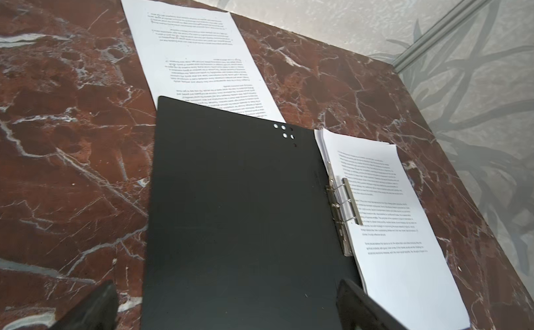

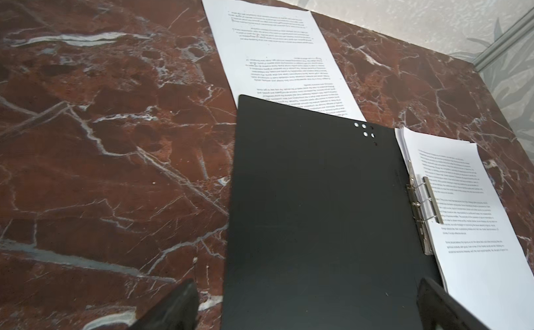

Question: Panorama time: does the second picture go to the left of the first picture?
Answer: yes

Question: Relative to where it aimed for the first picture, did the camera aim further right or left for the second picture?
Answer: left

